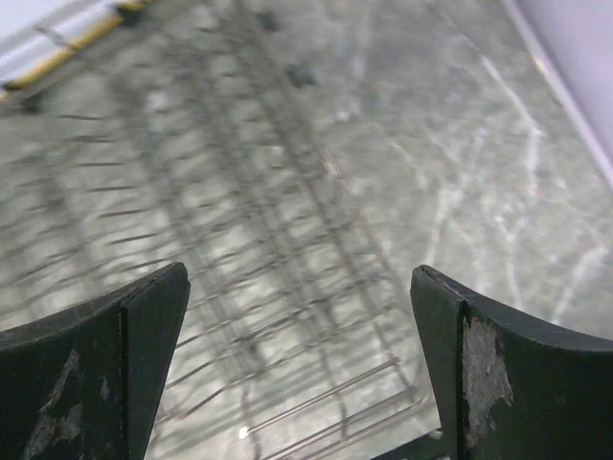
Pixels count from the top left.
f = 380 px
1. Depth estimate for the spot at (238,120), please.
40.0 centimeters
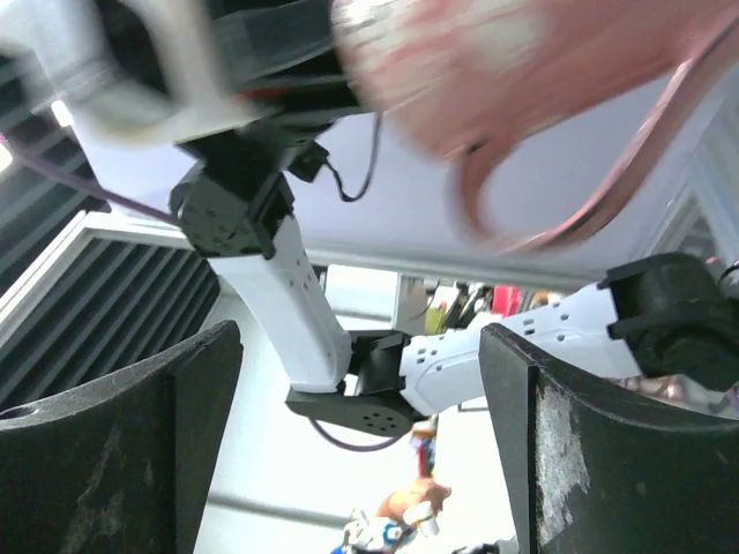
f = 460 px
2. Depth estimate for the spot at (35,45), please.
13.4 centimeters
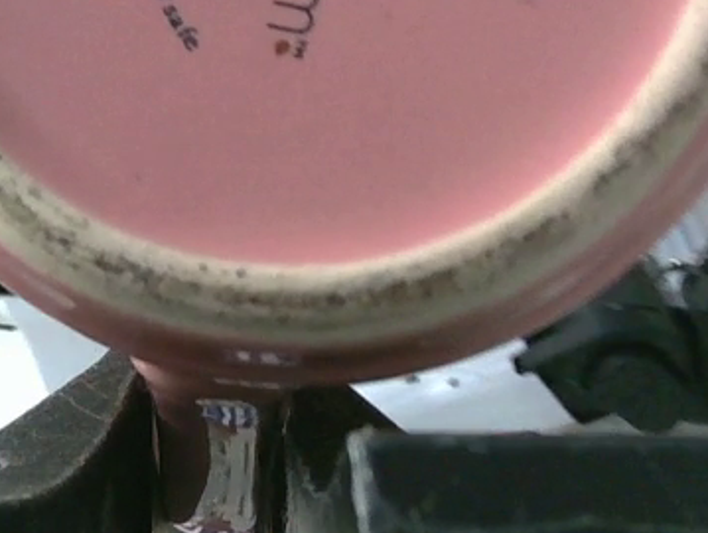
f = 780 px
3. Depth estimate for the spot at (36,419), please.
9.0 centimeters
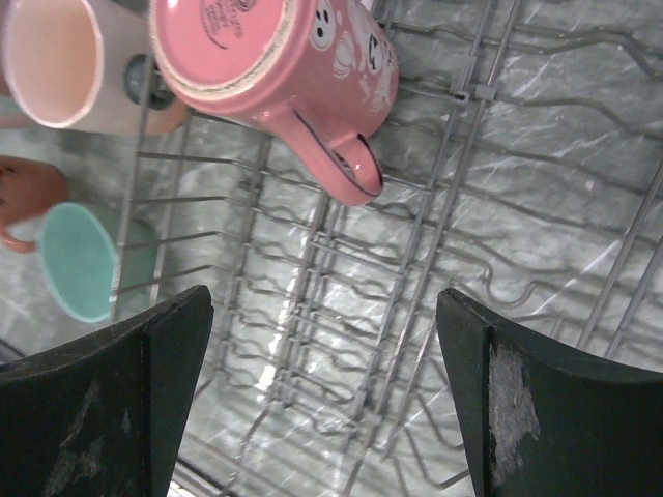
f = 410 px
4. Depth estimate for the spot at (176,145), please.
33.5 centimeters
